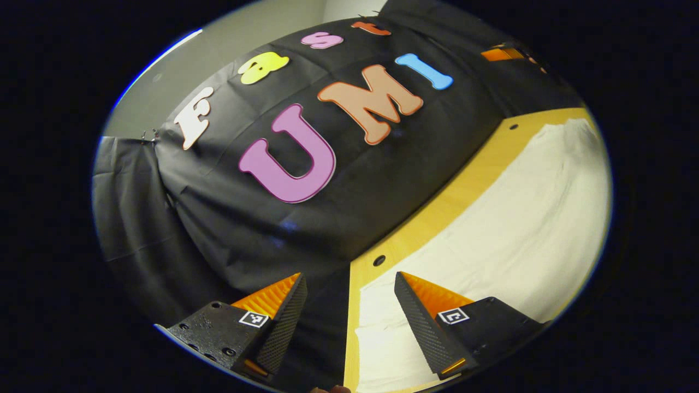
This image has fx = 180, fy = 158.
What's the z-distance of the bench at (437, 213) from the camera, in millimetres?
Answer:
The depth of the bench at (437, 213) is 550 mm.
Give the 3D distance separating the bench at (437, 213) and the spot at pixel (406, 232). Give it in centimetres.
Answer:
The Euclidean distance from the bench at (437, 213) to the spot at pixel (406, 232) measures 13.9 cm.
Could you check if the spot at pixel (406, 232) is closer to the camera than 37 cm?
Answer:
no
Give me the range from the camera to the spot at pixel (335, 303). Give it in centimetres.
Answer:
The spot at pixel (335, 303) is at a depth of 73.4 cm.
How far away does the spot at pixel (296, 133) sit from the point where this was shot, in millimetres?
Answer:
From the viewpoint of this photo, the spot at pixel (296, 133) is 571 mm away.
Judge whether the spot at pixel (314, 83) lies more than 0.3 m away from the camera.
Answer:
yes
